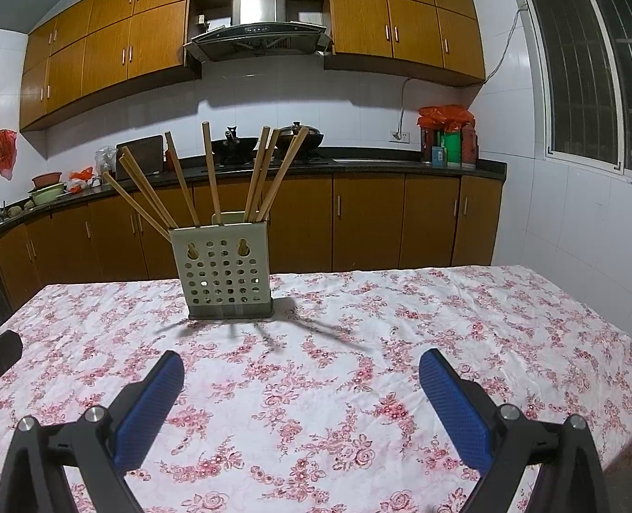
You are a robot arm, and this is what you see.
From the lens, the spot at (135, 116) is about 1.70 metres away.
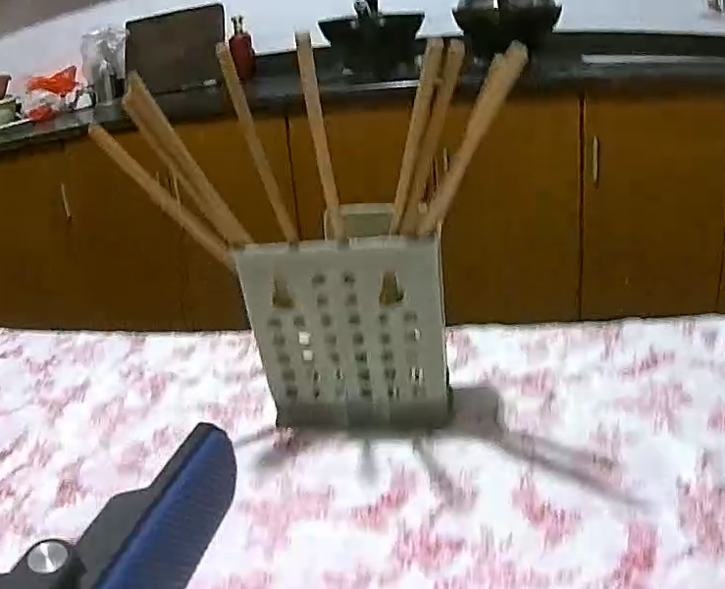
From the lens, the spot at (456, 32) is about 1.87 metres away.
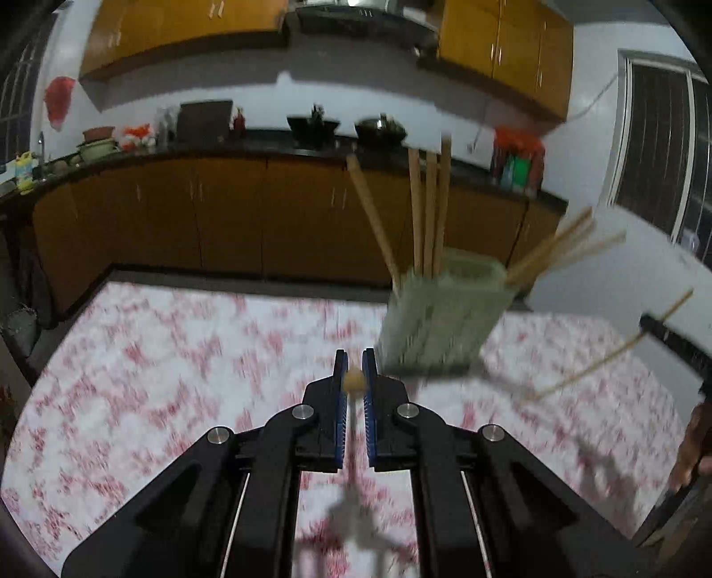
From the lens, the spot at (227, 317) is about 0.36 metres away.
